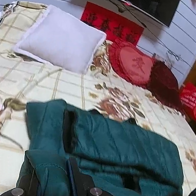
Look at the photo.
How far do you reckon the white pillow located at (59, 39) is from the spot at pixel (186, 80) (cm)? Format: JSON
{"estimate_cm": 133.6}
Which object has the greater depth, the spot at pixel (186, 80) or the red heart cushion located at (131, 65)? Format: JSON
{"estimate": "spot at pixel (186, 80)"}
Let me know whether the dark red cushion located at (163, 83) is farther from the camera than 300 cm. Format: JSON
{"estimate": false}
How far into the scene is the spot at pixel (147, 142), counting from the camera (cm)? Format: JSON
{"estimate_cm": 41.2}
Can you tell how far the spot at pixel (159, 52) is from the camera (cm)? Format: JSON
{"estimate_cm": 131.5}
Depth to the white pillow located at (59, 39), please. Give it in cm. Format: JSON
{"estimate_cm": 75.9}
How much distance separates the camera from the dark green quilted jacket located at (124, 142) (cm)? Format: JSON
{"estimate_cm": 34.3}
Is distance camera to the spot at pixel (43, 189) smaller than 6 cm? Format: JSON
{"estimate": false}
